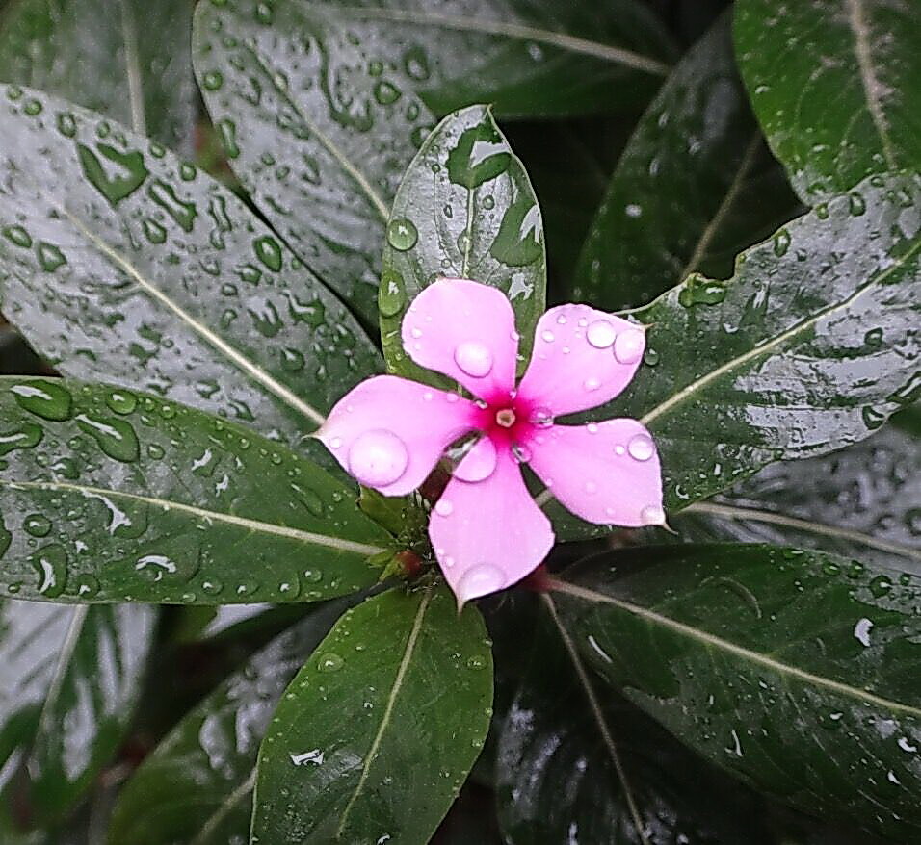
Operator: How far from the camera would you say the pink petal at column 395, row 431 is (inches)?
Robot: Depth: 7.1 in.
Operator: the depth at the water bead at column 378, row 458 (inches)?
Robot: 7.0 in.
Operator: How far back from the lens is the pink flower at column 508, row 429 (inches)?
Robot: About 7.4 in from the camera.
